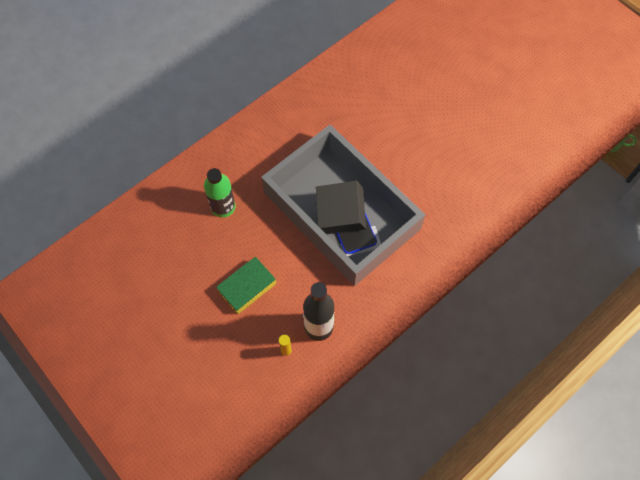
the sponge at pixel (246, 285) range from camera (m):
1.48
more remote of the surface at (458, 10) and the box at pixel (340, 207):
surface at (458, 10)
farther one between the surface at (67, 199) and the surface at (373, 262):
surface at (67, 199)
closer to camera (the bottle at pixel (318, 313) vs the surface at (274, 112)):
bottle at pixel (318, 313)
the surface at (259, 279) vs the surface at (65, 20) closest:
surface at (259, 279)
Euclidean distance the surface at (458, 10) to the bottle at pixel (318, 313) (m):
0.94
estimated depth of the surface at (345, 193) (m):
1.50
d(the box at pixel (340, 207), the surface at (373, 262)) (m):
0.14
